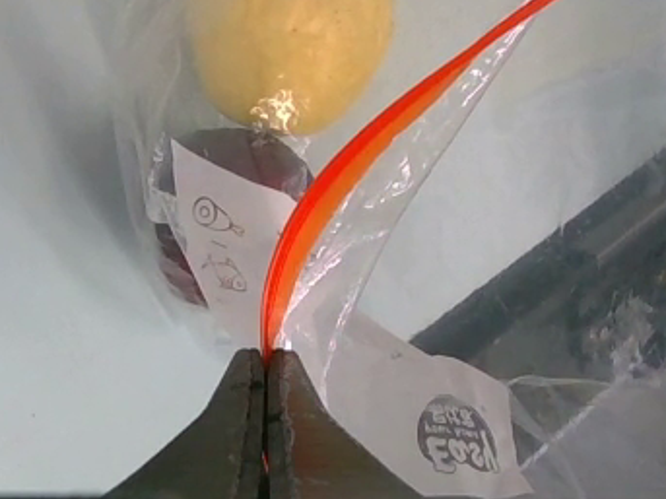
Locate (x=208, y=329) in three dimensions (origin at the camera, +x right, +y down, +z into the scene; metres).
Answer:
(-0.057, 0.036, 0.341)

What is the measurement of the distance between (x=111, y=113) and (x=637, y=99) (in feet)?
1.158

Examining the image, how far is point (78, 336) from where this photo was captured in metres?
0.303

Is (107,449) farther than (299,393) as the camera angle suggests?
Yes

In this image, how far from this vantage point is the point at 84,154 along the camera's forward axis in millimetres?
281

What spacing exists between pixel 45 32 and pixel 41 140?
0.038 metres

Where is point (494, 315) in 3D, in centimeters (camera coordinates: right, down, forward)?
(9.8, 4.1, 47.3)

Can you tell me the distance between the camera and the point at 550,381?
1.710 ft

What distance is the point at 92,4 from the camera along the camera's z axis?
26.7 cm

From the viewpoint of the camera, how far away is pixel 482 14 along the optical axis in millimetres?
390

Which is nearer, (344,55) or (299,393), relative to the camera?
(299,393)

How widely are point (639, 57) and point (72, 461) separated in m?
0.403

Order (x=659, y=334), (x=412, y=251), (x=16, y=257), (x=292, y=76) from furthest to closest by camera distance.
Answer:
1. (x=659, y=334)
2. (x=412, y=251)
3. (x=16, y=257)
4. (x=292, y=76)

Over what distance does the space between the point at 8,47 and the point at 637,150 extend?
409mm

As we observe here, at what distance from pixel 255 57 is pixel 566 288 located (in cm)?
32.8

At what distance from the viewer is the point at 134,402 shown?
330mm

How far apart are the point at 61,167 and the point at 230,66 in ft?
0.253

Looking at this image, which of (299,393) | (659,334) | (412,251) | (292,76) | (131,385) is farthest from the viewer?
(659,334)

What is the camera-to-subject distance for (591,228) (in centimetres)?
51.0

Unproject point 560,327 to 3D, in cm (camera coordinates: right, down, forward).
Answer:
(15.0, 5.2, 51.3)

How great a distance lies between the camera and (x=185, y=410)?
34.9 cm

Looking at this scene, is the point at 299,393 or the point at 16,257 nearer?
the point at 299,393

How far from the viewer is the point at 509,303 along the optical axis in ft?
1.573
